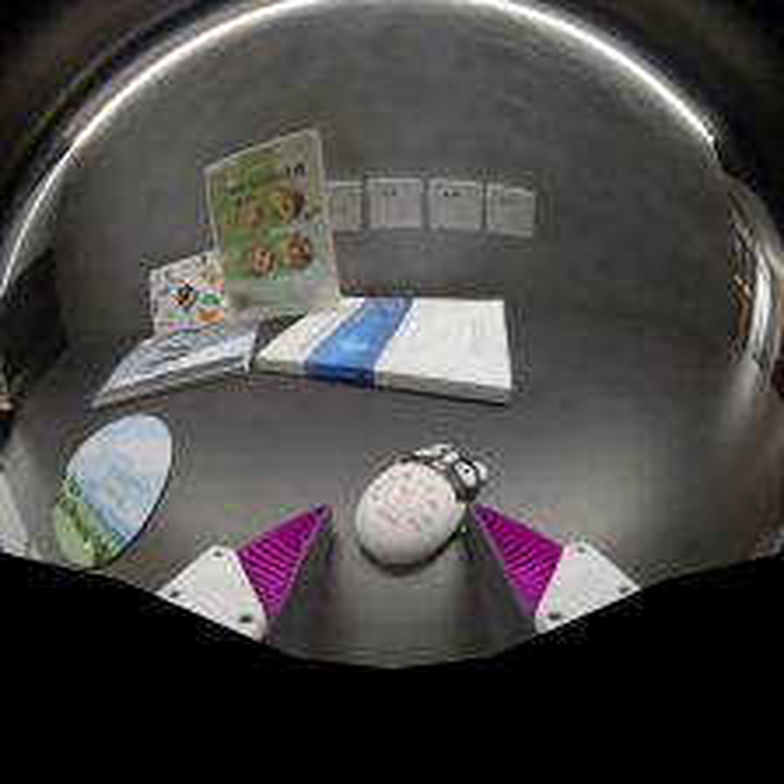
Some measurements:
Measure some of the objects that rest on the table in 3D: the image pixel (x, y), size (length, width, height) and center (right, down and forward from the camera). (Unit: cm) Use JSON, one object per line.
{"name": "white panda kitchen timer", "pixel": [414, 509], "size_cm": [9.0, 4.5, 5.2], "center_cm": [2.1, 6.9, 17.3]}

